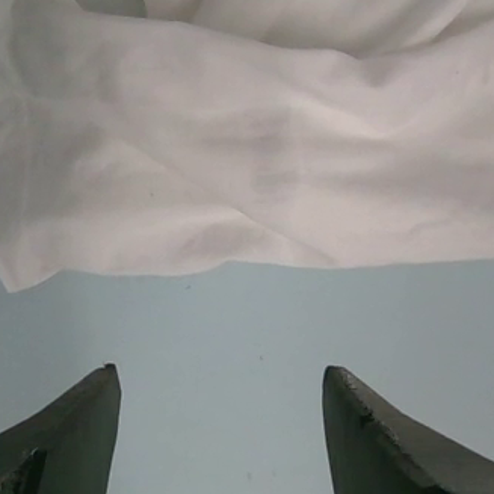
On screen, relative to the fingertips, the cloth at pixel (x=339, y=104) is higher.
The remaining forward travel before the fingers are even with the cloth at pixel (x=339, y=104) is 122 mm.
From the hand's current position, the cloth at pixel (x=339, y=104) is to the right.
